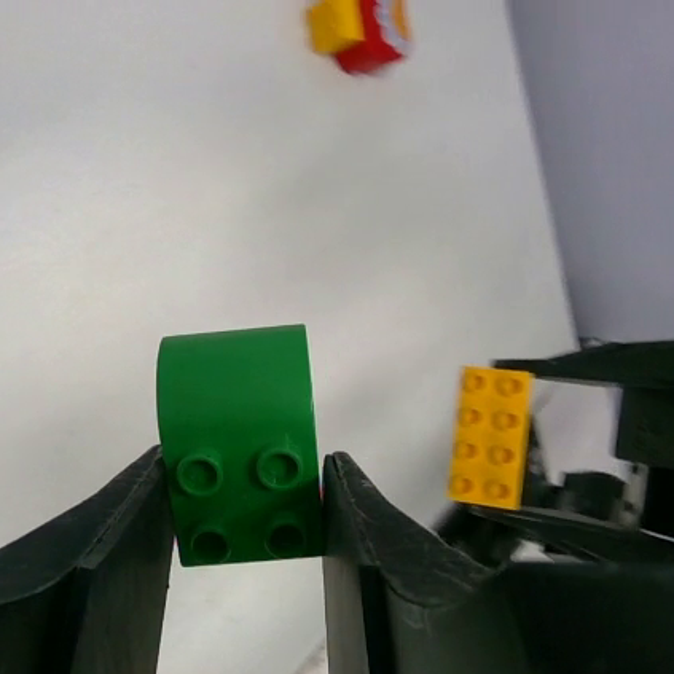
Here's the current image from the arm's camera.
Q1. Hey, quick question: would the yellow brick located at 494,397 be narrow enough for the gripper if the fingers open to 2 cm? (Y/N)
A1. N.

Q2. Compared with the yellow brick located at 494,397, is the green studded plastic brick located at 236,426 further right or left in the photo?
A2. Left.

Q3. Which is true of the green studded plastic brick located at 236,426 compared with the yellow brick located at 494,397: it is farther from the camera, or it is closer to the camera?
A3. Closer.

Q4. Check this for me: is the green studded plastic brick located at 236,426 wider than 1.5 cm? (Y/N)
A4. Y.

